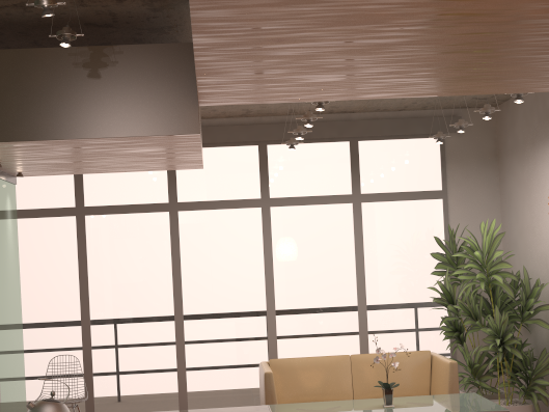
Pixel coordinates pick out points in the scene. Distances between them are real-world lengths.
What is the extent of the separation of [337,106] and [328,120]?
19.8 inches

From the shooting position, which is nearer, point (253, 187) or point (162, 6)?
point (162, 6)

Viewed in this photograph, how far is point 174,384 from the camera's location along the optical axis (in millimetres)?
9991

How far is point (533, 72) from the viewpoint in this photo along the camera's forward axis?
17.1 feet

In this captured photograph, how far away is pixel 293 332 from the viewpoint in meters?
10.1

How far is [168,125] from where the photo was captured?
5741 millimetres

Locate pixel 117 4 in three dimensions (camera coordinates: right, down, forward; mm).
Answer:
(-946, -1212, 5598)

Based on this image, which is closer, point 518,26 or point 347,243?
point 518,26

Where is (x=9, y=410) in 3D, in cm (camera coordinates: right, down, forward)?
(-206, 159, 703)

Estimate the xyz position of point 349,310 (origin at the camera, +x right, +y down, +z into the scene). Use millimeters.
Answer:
(831, 1170, 10165)

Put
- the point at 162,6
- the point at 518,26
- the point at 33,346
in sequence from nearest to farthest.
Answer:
the point at 518,26
the point at 162,6
the point at 33,346

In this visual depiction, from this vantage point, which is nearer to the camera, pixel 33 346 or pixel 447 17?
pixel 447 17

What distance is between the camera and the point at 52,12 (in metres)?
4.07

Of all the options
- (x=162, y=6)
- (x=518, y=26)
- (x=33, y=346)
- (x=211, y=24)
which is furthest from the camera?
(x=33, y=346)

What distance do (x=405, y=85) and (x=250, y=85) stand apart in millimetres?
934

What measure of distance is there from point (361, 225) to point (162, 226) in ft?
7.25

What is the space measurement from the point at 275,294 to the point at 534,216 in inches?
114

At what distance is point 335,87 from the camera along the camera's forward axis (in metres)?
5.37

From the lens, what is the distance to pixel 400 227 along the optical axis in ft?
33.7

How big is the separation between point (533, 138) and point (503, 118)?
951 mm

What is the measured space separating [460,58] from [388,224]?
221 inches

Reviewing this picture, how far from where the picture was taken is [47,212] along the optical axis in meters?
10.0

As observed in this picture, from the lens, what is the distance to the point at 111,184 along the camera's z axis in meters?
10.1
